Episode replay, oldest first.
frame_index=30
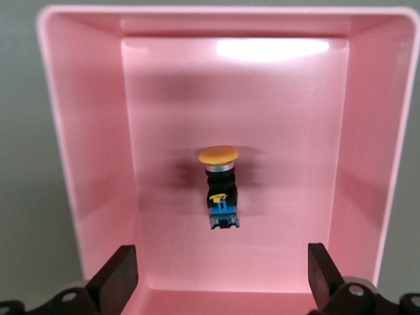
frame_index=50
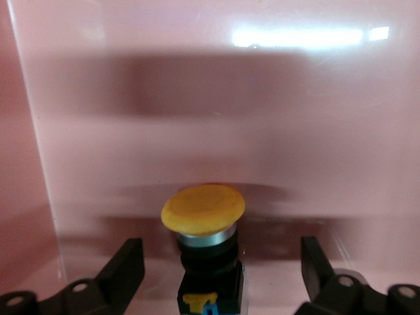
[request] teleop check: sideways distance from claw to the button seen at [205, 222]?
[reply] left by 0.6 cm
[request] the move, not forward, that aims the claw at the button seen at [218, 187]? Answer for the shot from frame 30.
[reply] left by 1.1 cm; up by 0.3 cm
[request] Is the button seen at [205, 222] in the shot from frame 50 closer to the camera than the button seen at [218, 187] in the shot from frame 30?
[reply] yes
